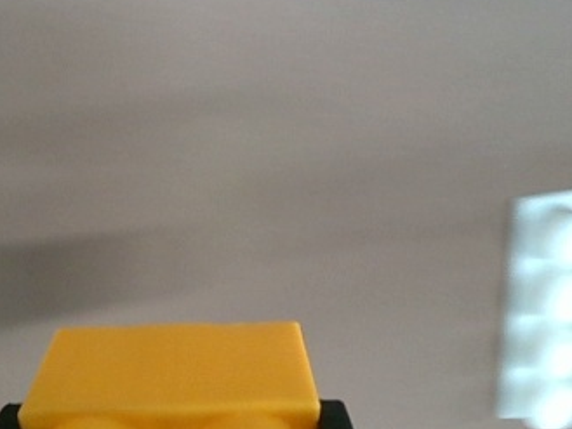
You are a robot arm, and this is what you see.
[request] Give me the depth of the point at (212, 231). I need it in millimetres. A rough figure will do.
[reply] Around 296 mm.
[request] Who is nearer to the camera, the point at (564, 318) or the point at (58, 112)?
[reply] Closer: the point at (58, 112)
[request] the depth at the point at (77, 63), in millimetres? A rough figure will do.
[reply] About 251 mm.
[request] depth from camera for the point at (218, 47)
I need it in millimetres. A rough figure will do.
[reply] It's roughly 265 mm from the lens.
